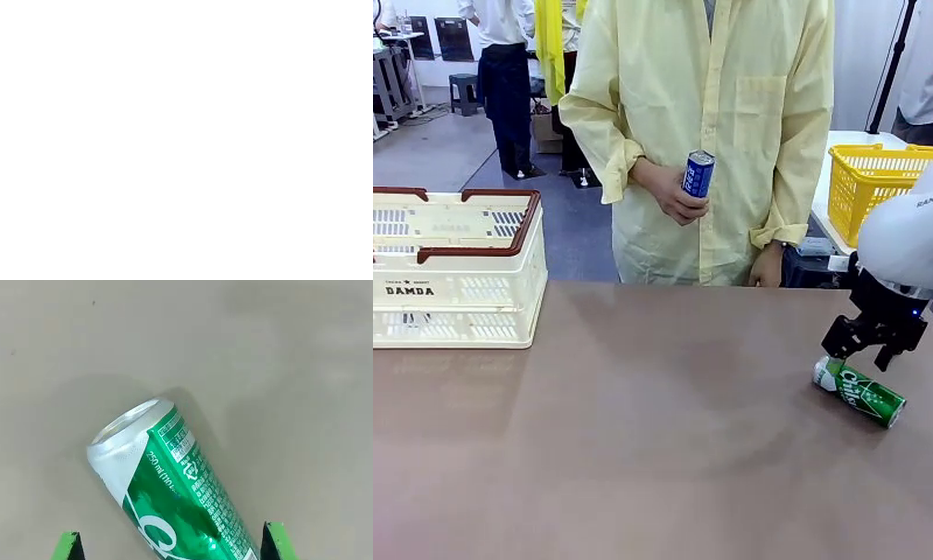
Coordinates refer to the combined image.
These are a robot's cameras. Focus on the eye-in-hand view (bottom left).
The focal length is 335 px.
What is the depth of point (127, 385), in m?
0.195
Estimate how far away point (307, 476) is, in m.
0.193
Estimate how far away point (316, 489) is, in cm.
19.5
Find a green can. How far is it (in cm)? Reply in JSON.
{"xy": [179, 510], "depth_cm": 15.7}
